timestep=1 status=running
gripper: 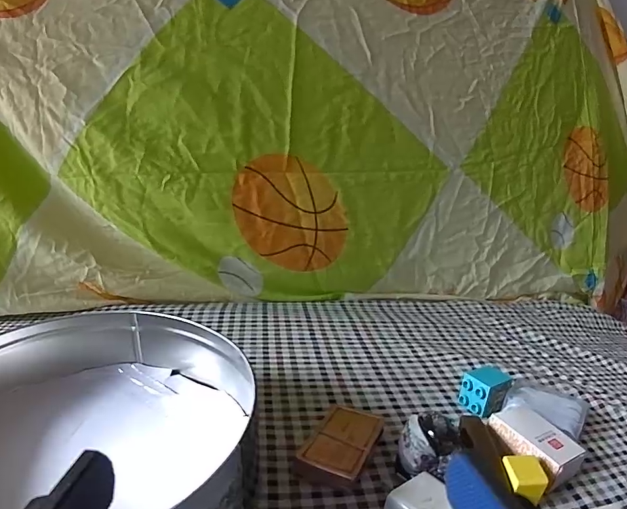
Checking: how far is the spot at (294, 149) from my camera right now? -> About 504 millimetres
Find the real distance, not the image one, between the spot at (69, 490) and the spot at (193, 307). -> About 466 millimetres
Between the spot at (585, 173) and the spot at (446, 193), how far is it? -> About 314 millimetres
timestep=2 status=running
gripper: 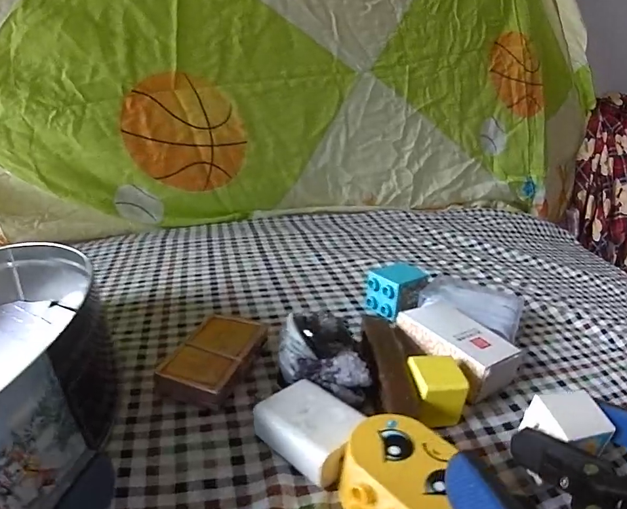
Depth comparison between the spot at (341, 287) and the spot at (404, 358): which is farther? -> The spot at (341, 287)
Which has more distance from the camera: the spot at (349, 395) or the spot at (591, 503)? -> The spot at (349, 395)
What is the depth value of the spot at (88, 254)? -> About 429 millimetres
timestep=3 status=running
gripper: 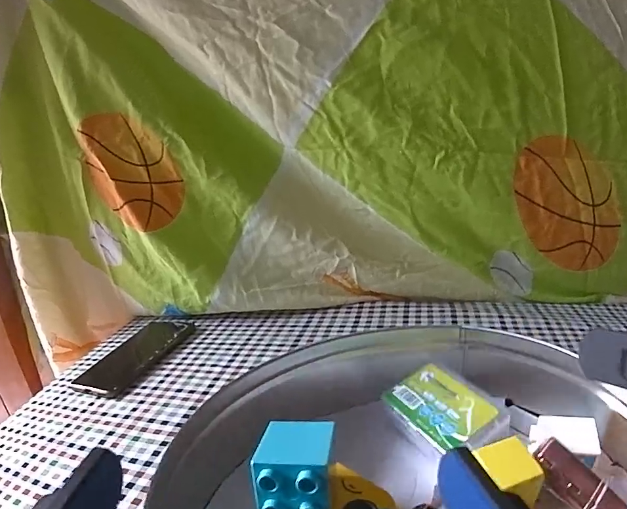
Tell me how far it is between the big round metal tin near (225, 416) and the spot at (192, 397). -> About 127 millimetres
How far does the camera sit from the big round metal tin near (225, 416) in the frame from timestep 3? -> About 214 millimetres
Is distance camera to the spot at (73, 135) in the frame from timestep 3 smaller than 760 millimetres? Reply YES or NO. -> YES
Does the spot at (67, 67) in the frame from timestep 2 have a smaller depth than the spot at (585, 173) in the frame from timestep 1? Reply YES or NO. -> YES
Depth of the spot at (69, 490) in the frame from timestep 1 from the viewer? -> About 68 millimetres
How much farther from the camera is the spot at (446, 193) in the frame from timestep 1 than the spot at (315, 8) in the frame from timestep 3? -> 191 millimetres
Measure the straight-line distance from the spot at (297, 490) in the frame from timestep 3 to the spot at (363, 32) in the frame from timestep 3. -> About 413 millimetres
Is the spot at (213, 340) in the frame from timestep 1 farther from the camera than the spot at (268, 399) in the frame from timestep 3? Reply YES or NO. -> YES
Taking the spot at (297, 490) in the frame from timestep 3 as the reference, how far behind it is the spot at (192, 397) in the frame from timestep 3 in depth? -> About 187 millimetres
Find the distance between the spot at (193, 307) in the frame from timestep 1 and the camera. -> About 521 millimetres
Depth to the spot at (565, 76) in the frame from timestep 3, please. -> About 353 millimetres
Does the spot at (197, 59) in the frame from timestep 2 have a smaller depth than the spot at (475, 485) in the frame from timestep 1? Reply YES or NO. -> NO
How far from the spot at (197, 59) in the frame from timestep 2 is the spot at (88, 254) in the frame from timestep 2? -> About 270 millimetres
